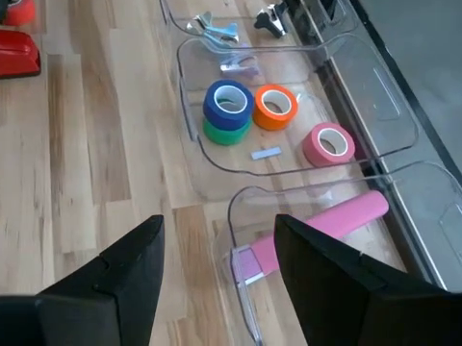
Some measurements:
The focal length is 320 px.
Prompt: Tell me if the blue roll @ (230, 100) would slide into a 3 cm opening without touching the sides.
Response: No.

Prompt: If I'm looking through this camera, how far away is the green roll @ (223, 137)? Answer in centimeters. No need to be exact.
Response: 41 cm.

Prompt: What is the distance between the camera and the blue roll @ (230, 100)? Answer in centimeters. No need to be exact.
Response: 41 cm.

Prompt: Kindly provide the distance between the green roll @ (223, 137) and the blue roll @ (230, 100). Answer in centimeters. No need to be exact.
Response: 5 cm.

